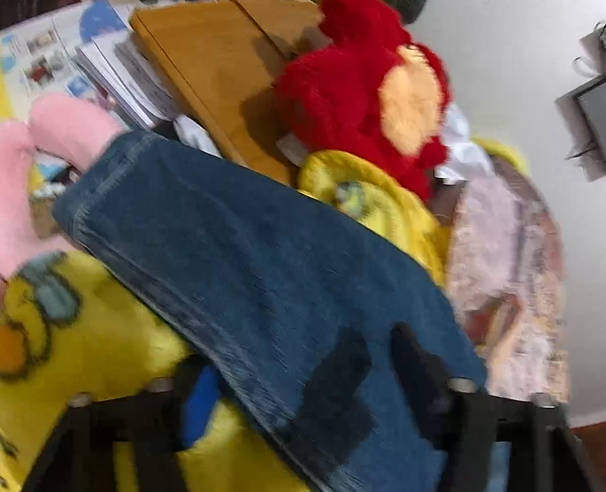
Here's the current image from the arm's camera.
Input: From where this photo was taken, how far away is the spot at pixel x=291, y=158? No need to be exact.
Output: 0.30 m.
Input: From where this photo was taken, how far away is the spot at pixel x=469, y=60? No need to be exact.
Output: 1.02 m.
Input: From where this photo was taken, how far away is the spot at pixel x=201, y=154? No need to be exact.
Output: 0.19 m.
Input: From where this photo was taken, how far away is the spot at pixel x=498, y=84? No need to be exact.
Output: 0.99 m.
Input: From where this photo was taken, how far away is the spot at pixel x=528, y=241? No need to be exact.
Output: 0.50 m.
